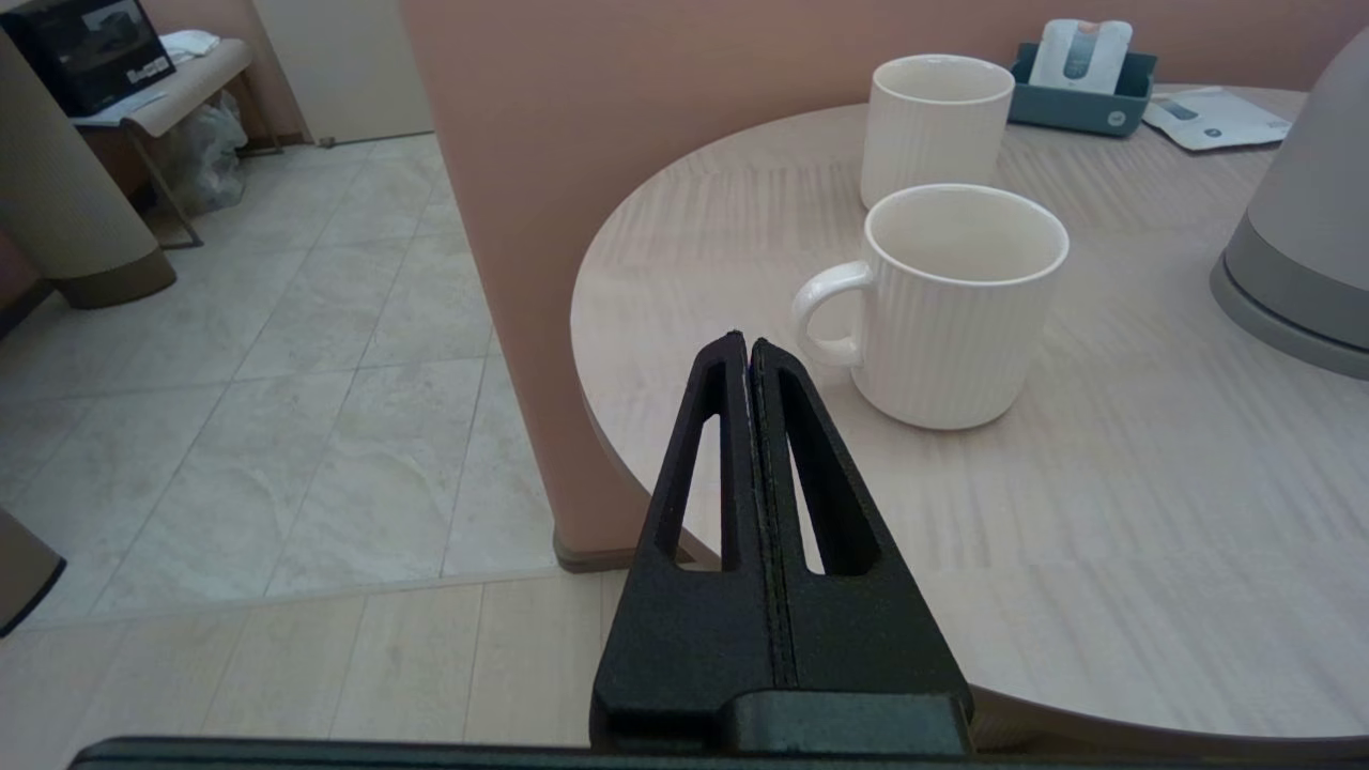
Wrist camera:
(1) how far away is the cup at column 943, row 356 from the camera in this shot
Give it in cm. Reply in plain English.
Solution: It's about 31.2 cm away.
(2) width of the cup at column 943, row 356 in cm? Reply in plain English.
Solution: It measures about 9.4 cm.
(3) What depth would a depth sensor at the camera report for the handle at column 848, row 276 in cm? Reply in plain English.
Solution: It's 31.9 cm away.
